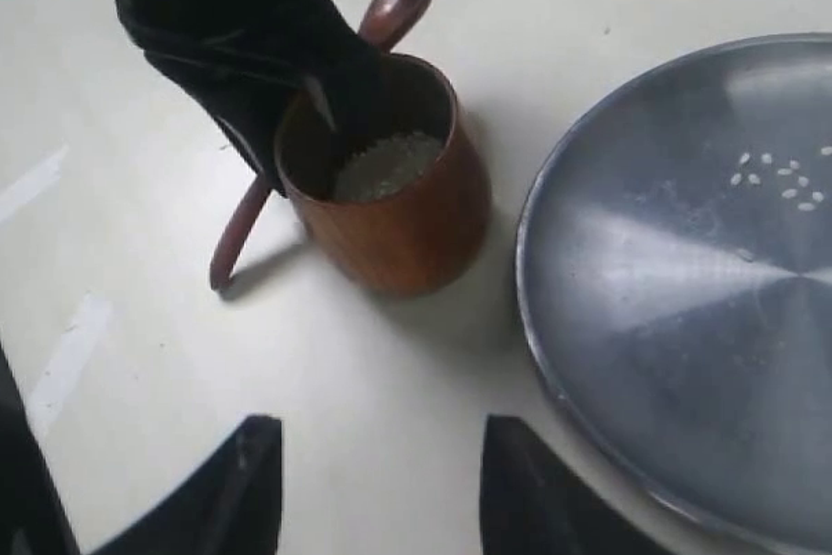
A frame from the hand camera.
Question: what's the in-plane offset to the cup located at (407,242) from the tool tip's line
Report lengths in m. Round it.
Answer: The sideways and vertical offset from the gripper's axis to the cup located at (407,242) is 0.01 metres to the right and 0.00 metres up.

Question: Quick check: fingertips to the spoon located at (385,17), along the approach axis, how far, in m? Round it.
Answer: The remaining forward travel before the fingers are even with the spoon located at (385,17) is 0.16 metres.

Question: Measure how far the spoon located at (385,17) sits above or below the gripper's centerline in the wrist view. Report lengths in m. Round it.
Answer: For the arm to point straight at the spoon located at (385,17), its up/down shift in the gripper's own frame is 0.08 metres up.

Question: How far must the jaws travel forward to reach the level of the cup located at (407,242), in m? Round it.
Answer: In the pointing direction, the distance still to close between the jaws and the cup located at (407,242) is 0.12 metres.

